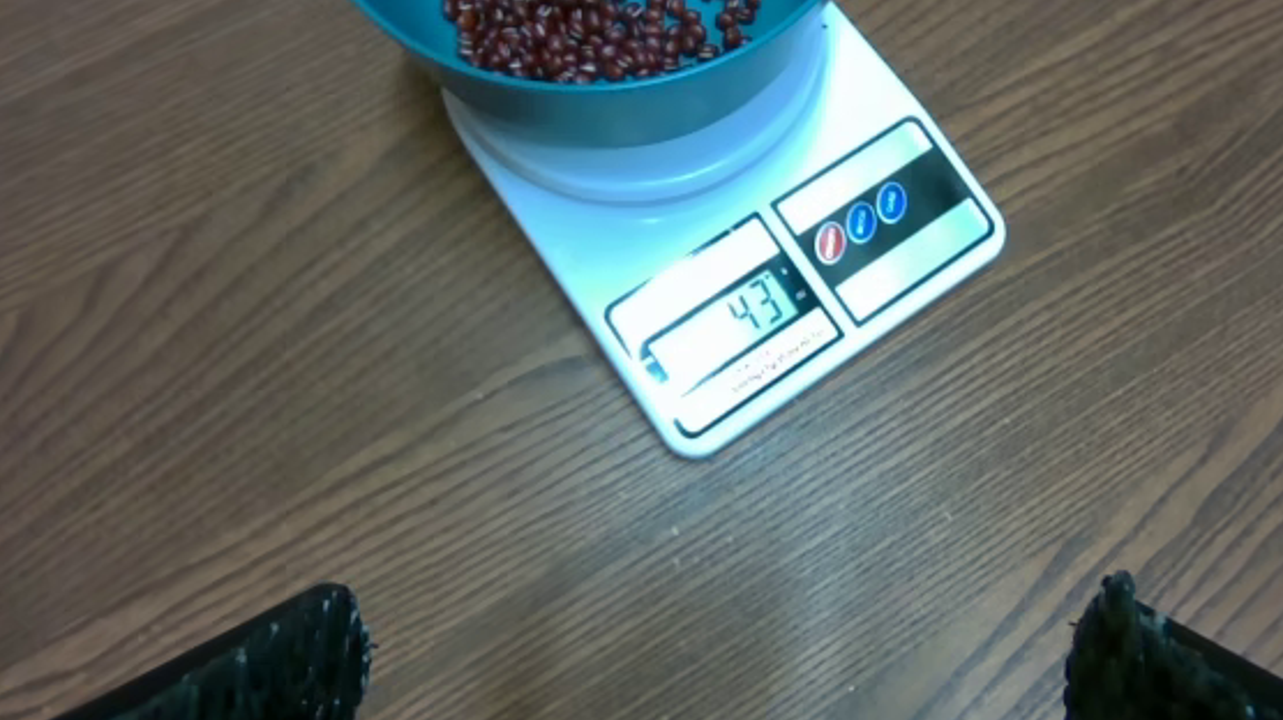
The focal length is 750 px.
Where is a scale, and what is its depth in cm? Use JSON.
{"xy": [746, 243], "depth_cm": 27.0}
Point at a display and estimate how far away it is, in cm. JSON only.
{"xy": [741, 317], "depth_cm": 26.6}
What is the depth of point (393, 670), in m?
0.251
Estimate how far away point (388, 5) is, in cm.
22.2
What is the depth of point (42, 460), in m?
0.266
